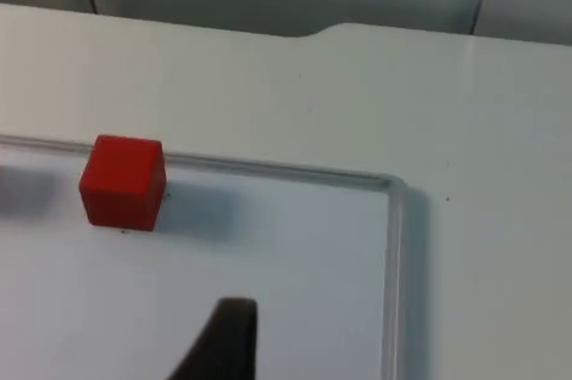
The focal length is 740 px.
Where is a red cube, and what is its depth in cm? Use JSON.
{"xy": [125, 178], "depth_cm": 53.0}
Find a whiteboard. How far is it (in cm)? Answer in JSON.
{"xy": [43, 312], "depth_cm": 52.7}
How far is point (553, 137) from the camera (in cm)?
63.5
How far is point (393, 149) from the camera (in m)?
0.62
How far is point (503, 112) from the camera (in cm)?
65.2
